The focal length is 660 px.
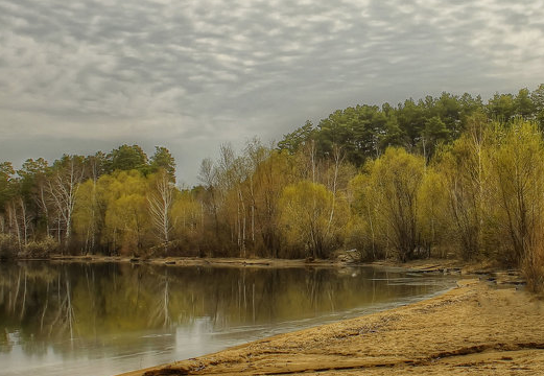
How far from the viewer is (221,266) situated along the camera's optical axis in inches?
2340

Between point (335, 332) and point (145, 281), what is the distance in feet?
99.5

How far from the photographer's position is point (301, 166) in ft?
245

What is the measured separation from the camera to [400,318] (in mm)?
17676

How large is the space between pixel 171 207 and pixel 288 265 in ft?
90.5

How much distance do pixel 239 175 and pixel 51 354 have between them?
171ft

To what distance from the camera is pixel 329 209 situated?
59.8 meters

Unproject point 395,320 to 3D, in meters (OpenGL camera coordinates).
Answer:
(3.25, -3.48, -17.27)

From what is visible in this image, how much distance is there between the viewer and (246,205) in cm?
6672

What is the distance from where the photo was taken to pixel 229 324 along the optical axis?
2109 cm

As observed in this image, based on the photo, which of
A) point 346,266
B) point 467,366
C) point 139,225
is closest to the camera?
point 467,366

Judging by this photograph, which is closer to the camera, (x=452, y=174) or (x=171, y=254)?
(x=452, y=174)

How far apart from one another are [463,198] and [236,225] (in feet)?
93.8

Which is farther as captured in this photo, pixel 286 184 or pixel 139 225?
pixel 139 225

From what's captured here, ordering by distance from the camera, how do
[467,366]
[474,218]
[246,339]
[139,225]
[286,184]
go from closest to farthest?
1. [467,366]
2. [246,339]
3. [474,218]
4. [286,184]
5. [139,225]

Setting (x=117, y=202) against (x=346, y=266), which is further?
(x=117, y=202)

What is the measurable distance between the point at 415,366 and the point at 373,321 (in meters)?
6.99

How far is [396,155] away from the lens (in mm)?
54556

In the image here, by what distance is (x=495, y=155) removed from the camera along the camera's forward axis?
32354mm

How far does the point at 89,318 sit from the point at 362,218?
114 ft

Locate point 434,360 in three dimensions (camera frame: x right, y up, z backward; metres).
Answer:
(2.73, -2.91, -10.93)

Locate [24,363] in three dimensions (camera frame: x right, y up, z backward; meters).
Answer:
(-5.29, -3.84, -15.92)

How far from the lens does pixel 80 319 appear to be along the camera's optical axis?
25.3m
